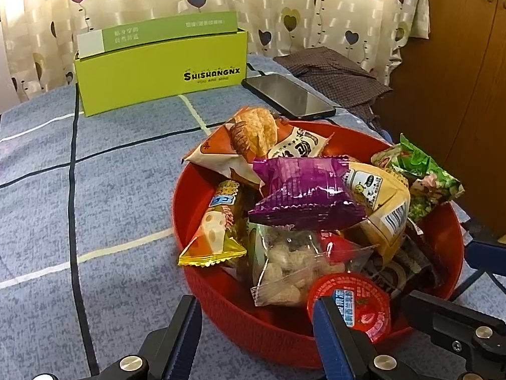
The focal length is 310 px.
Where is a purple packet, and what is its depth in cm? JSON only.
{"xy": [307, 193], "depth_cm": 15.4}
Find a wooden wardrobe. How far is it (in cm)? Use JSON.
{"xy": [497, 77], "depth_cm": 59.5}
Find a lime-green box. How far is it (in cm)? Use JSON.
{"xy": [127, 64], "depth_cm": 37.2}
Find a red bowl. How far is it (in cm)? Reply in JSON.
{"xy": [277, 333], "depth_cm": 14.4}
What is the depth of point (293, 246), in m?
0.172
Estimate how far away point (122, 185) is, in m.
0.288
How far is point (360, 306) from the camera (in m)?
0.150
